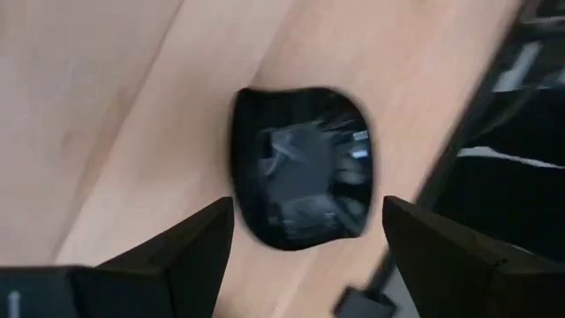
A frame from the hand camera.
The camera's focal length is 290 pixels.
Operator: How far past the fingertips, in the pointing direction, is the small square black mini plate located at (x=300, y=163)? Tell me briefly.
Robot: Approx. 1.7 in.
